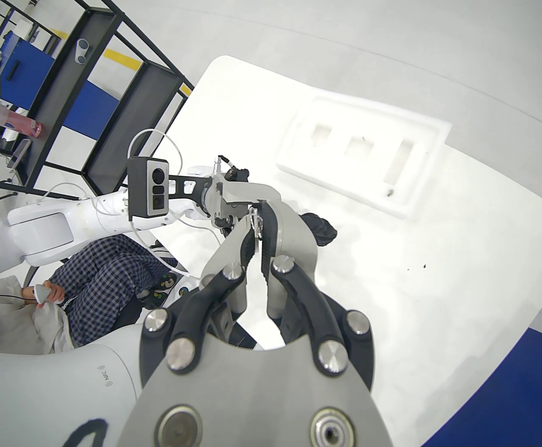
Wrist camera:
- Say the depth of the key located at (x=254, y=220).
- 12.7 cm
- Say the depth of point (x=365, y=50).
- 105.3 cm
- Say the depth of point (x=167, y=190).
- 24.8 cm
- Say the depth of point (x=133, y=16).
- 184.1 cm
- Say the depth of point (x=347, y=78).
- 106.9 cm
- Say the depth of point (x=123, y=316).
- 80.2 cm
